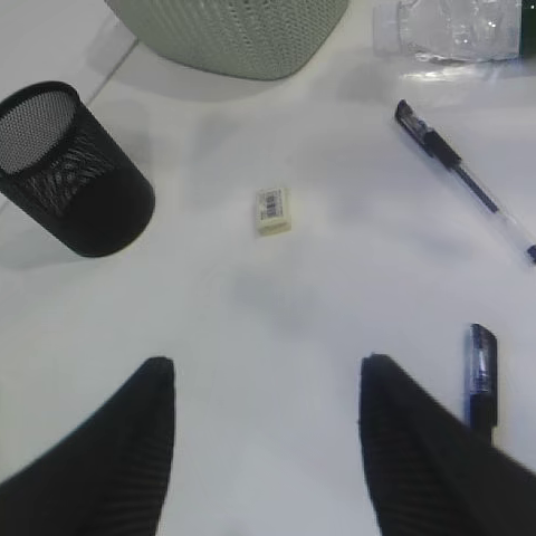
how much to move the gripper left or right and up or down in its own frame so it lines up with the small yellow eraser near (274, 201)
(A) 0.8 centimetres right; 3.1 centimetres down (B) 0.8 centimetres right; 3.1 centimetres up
A
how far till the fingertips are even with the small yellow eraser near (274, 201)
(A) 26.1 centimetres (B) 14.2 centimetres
A
